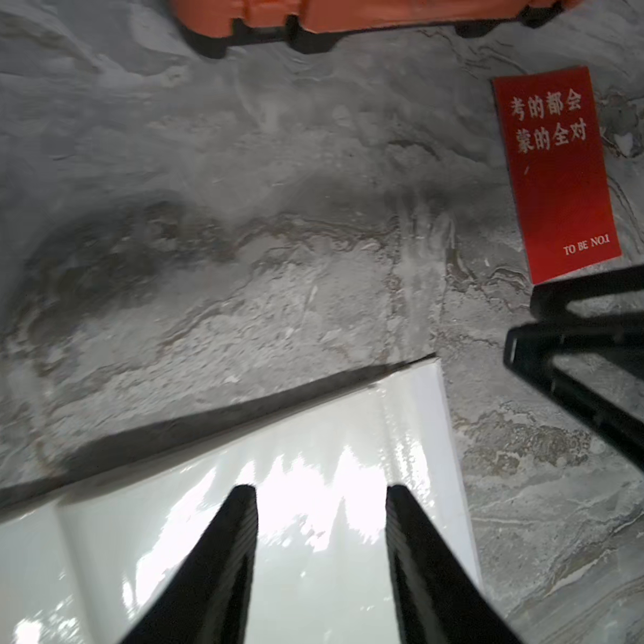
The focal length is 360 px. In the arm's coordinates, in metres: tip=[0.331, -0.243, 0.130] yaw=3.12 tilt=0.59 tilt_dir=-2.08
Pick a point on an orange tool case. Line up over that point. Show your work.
Orange tool case: at (219, 23)
Going straight down, the gripper lands at: (264, 411)
Offset right in the picture ≈ -0.027 m
Offset up in the picture ≈ 0.177 m
Picture right, in the arm's axes = (cos(yaw), sin(yaw)) = (cos(3.12), sin(3.12)) = (-1.000, 0.022)
Picture up, in the arm's axes = (-sin(yaw), cos(yaw)) = (-0.022, -1.000)
Move = offset right * picture right + offset up * picture up = -0.027 * (-1.000, 0.022) + 0.177 * (-0.022, -1.000) = (0.023, -0.178) m
New position = tip + move = (0.331, -0.243) + (0.023, -0.178) = (0.354, -0.421) m
Distance to move = sqrt(0.023^2 + (-0.178)^2) = 0.179 m
Lined up to begin with (within 0.02 m)? 0.179 >= 0.02, so no
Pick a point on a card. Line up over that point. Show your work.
Card: at (544, 103)
Going straight down, the gripper lands at: (264, 411)
Offset right in the picture ≈ 0.213 m
Offset up in the picture ≈ 0.202 m
Picture right, in the arm's axes = (cos(yaw), sin(yaw)) = (cos(3.12), sin(3.12)) = (-1.000, 0.022)
Picture up, in the arm's axes = (-sin(yaw), cos(yaw)) = (-0.022, -1.000)
Move = offset right * picture right + offset up * picture up = 0.213 * (-1.000, 0.022) + 0.202 * (-0.022, -1.000) = (-0.217, -0.197) m
New position = tip + move = (0.331, -0.243) + (-0.217, -0.197) = (0.114, -0.440) m
Distance to move = sqrt((-0.217)^2 + (-0.197)^2) = 0.293 m
Lined up to begin with (within 0.02 m)? 0.293 >= 0.02, so no
